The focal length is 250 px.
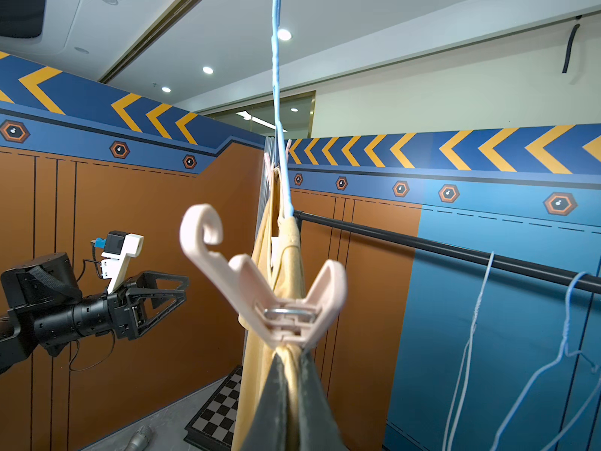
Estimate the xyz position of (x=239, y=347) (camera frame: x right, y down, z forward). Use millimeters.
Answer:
(-273, 501, 1114)

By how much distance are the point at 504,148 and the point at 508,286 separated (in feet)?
0.942

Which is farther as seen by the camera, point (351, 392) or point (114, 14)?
point (114, 14)

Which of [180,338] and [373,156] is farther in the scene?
[180,338]

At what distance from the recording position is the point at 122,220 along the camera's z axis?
0.709 m

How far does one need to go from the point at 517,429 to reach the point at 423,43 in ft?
7.069

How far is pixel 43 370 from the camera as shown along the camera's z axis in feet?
2.096

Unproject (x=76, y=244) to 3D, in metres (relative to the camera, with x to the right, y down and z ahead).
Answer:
(-0.587, 0.046, 0.642)

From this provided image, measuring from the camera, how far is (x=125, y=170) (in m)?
0.690

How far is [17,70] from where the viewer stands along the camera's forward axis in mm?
515

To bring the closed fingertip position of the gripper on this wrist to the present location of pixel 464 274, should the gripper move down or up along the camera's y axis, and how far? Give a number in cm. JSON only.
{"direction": "down", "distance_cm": 6.2}

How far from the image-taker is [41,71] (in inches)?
21.30

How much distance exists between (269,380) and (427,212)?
699 millimetres

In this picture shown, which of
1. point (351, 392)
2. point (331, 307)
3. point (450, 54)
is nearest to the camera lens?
point (331, 307)

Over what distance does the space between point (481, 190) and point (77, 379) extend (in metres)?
1.158

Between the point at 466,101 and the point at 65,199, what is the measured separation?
2369mm

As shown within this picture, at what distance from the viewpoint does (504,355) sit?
58.7cm

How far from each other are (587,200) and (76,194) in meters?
1.127

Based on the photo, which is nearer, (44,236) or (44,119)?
(44,119)

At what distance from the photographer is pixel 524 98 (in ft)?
5.542

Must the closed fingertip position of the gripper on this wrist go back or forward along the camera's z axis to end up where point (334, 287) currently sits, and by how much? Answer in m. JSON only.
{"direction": "back", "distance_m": 0.024}

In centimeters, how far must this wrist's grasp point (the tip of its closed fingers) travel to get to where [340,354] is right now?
85.9

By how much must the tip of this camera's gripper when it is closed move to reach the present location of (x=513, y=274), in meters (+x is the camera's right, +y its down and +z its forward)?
(0.472, 0.051, 0.478)

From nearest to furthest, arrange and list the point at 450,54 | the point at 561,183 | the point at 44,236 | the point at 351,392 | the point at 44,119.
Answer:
the point at 561,183
the point at 44,119
the point at 44,236
the point at 351,392
the point at 450,54

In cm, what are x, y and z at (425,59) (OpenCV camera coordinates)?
(101.8, -126.9, 207.4)

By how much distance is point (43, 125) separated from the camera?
559 mm

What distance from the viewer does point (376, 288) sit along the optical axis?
780mm
